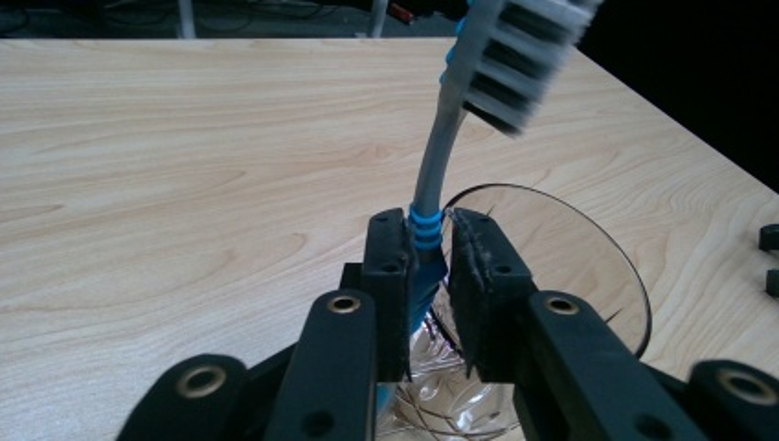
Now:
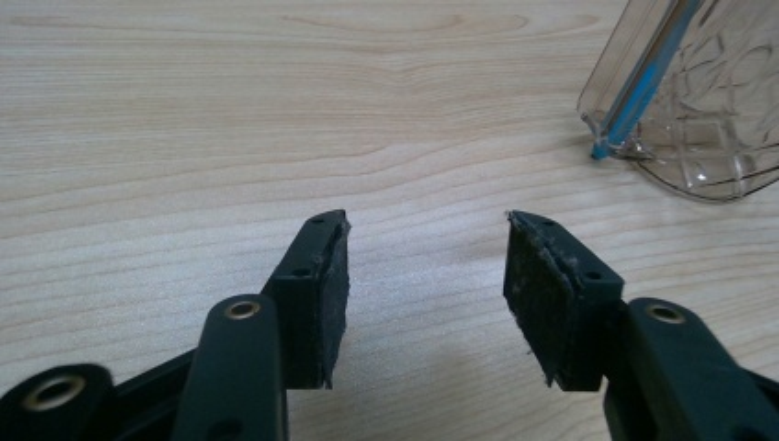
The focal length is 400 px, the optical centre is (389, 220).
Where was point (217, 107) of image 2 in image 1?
out of view
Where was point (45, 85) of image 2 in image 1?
out of view
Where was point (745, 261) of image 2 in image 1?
out of view
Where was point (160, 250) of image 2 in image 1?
out of view
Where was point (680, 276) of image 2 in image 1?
out of view
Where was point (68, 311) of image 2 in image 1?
out of view
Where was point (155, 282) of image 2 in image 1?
out of view
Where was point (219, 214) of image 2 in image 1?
out of view
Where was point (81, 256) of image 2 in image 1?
out of view
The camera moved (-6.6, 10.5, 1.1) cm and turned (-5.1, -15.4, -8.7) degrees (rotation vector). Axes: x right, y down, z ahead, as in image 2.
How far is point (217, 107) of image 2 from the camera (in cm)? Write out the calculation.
Match in image 1: out of view, so can't triangulate
Depth ~ 16.4 cm
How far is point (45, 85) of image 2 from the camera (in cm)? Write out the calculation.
Match in image 1: out of view, so can't triangulate
Depth ~ 15.8 cm
